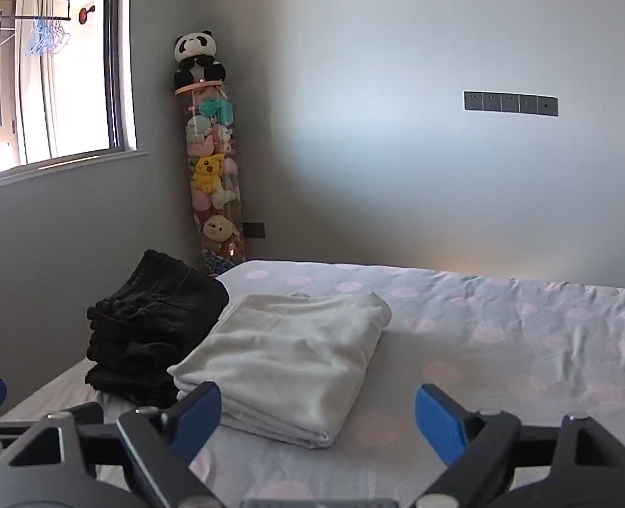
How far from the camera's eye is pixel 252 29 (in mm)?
1961

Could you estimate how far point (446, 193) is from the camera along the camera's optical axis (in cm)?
183.5

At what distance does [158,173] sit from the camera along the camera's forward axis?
1.95 m

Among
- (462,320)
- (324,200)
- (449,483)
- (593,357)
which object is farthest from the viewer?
(324,200)

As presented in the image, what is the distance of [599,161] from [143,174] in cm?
216.7

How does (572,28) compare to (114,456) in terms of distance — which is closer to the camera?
(114,456)

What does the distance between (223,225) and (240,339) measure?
1.58m

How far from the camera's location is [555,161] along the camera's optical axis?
1.58m

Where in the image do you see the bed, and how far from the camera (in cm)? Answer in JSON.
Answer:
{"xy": [569, 362], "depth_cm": 63.6}

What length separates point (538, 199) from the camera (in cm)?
165.5

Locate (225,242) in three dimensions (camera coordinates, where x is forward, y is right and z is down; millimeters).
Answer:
(2174, -473, -66)

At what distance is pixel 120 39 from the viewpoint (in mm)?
1660

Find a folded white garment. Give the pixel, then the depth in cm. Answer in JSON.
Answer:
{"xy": [292, 360], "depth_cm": 59.5}

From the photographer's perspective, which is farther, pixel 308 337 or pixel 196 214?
pixel 196 214

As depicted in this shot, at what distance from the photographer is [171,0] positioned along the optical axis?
183.6cm

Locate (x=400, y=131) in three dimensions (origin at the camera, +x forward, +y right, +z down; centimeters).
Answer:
(184.4, 41.3, -58.9)

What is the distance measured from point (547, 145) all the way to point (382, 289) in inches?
47.02

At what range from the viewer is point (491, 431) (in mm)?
77

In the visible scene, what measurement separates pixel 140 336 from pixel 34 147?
2.52m
